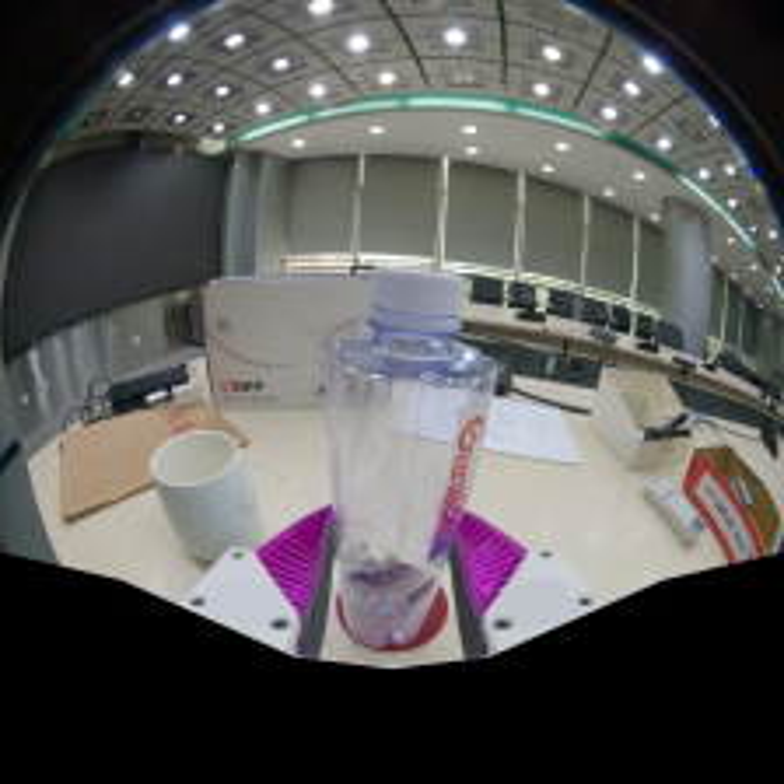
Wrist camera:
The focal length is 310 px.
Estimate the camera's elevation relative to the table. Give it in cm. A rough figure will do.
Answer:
24 cm
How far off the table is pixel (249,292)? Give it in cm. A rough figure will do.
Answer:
20 cm
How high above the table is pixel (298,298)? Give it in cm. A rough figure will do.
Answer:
19 cm
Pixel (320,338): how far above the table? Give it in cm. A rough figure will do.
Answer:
12 cm
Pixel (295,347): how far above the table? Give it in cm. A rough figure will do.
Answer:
11 cm
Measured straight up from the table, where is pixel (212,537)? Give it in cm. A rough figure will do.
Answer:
5 cm
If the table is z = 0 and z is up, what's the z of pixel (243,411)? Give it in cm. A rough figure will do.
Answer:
0 cm
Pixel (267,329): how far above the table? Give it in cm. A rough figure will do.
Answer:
14 cm
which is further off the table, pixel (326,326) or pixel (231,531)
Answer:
pixel (326,326)
